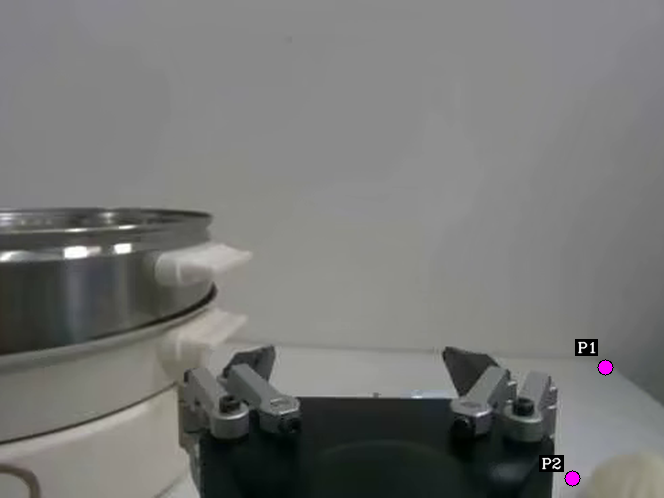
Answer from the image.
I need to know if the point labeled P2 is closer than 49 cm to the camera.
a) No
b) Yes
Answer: b) Yes
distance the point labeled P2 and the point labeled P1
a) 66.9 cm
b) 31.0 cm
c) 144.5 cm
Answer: b) 31.0 cm
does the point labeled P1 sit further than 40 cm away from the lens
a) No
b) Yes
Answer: b) Yes
